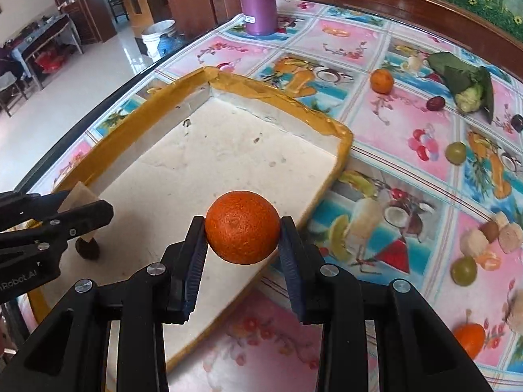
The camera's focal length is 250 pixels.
The span of the orange at (242, 223) from edge to edge is 1.3 inches.
The camera's distance to the orange at (242, 223) comes out to 4.0 inches.
